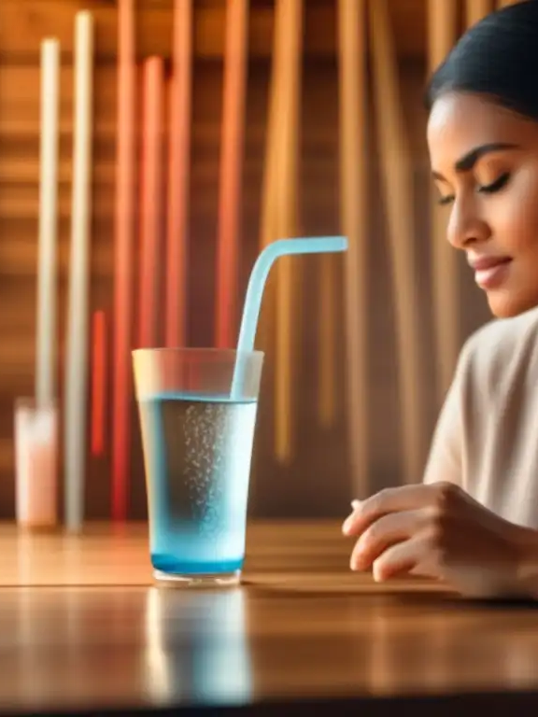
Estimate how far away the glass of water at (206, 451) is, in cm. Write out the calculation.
Edge pixels: (197, 347), (188, 581)
Actual size ~ 18.9 cm
Size in pixels = sqrt((197 - 188)**2 + (581 - 347)**2) = 234 px
Focal length ~ 1150 px
Distance from the camera = focal length * actual size / size in pixels = 1150 * 18.9 / 234 = 92.9 cm
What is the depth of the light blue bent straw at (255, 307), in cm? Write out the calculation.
Edge pixels: (344, 236), (230, 399)
Actual size ~ 16.9 cm
Size in pixels = sqrt((344 - 230)**2 + (399 - 236)**2) = 199 px
Distance from the camera = focal length * actual size / size in pixels = 1150 * 16.9 / 199 = 97.7 cm
